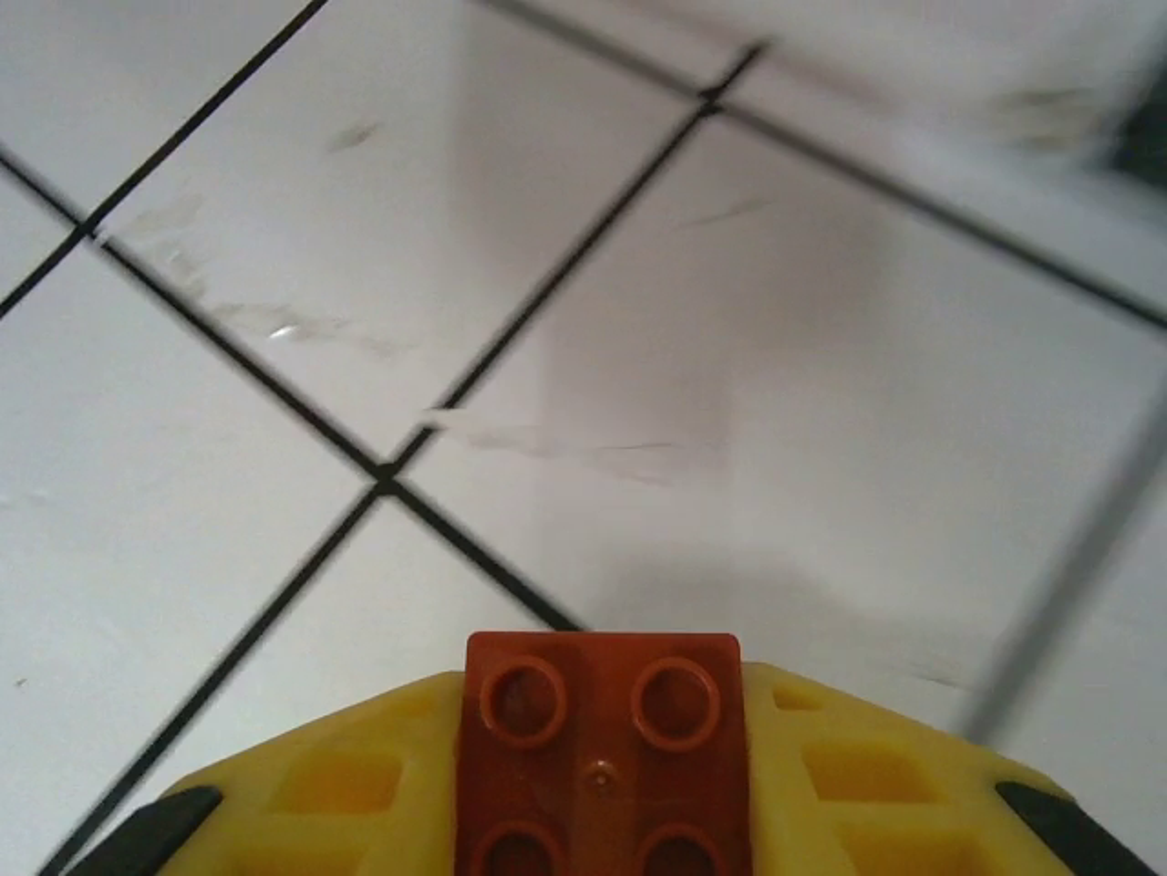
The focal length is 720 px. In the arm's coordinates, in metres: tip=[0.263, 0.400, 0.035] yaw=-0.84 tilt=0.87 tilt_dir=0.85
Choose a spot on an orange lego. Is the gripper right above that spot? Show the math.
Orange lego: at (606, 756)
Spot straight below the gripper: (598, 711)
Offset right in the image ≈ 0.002 m
Offset up in the image ≈ -0.005 m
Image right, in the arm's axes = (cos(yaw), sin(yaw)) = (cos(-0.84), sin(-0.84)) = (0.667, -0.745)
Image up, in the arm's axes = (-sin(yaw), cos(yaw)) = (0.745, 0.667)
Move = offset right × image right + offset up × image up = 0.002 × (0.667, -0.745) + (-0.005) × (0.745, 0.667) = (-0.002, -0.005) m
Goal = tip + move = (0.263, 0.400) + (-0.002, -0.005) = (0.261, 0.395) m
Distance to move = √((-0.002)² + (-0.005)²) = 0.005 m
Lined up (within 0.02 m)? 0.005 < 0.02, so yes
